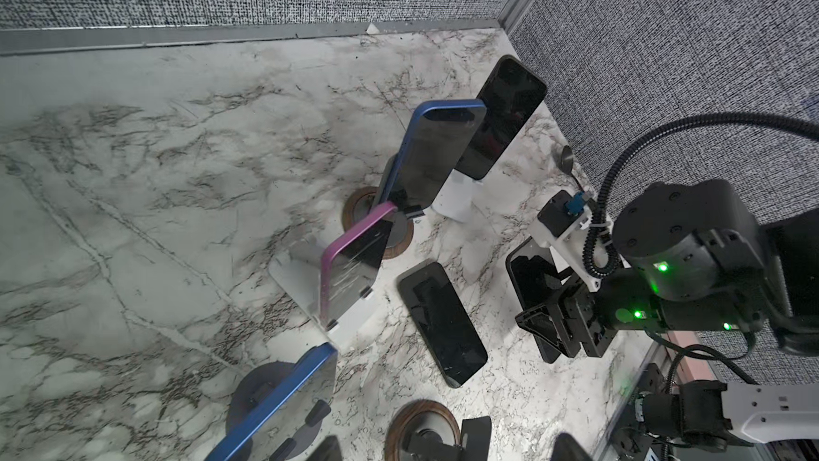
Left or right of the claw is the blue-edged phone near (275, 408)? Left
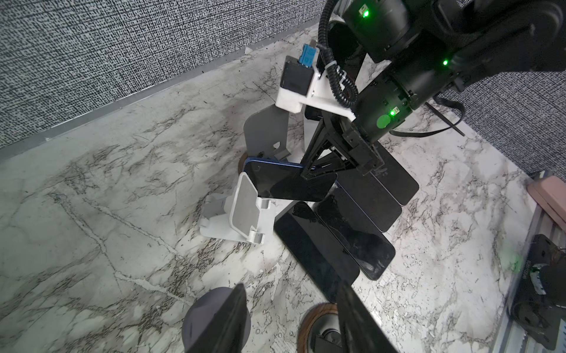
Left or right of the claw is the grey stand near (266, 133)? Left
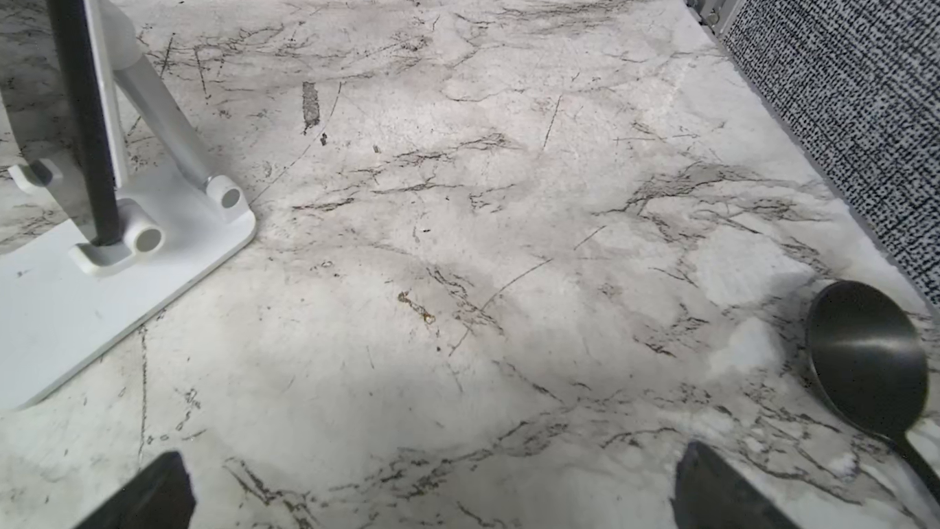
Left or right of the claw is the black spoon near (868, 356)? Right
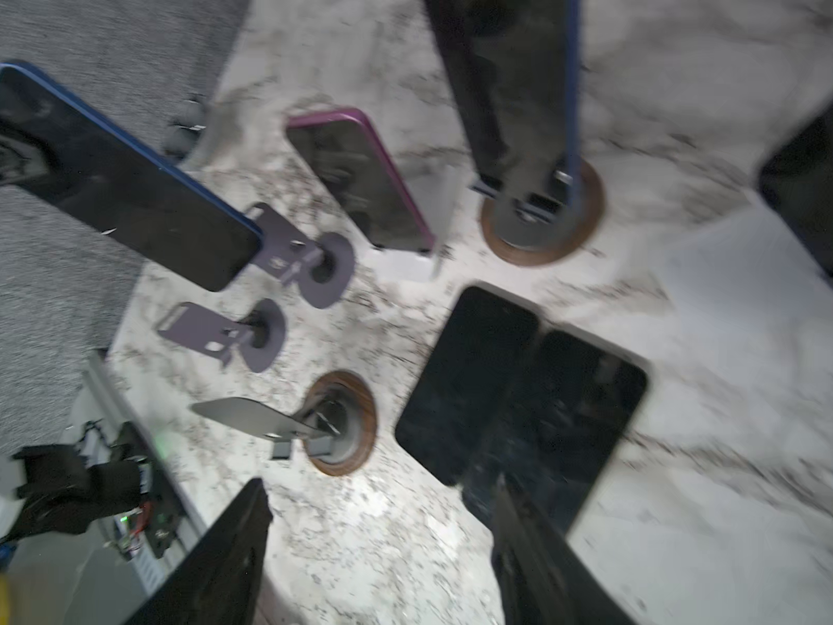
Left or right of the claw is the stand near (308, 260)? Left
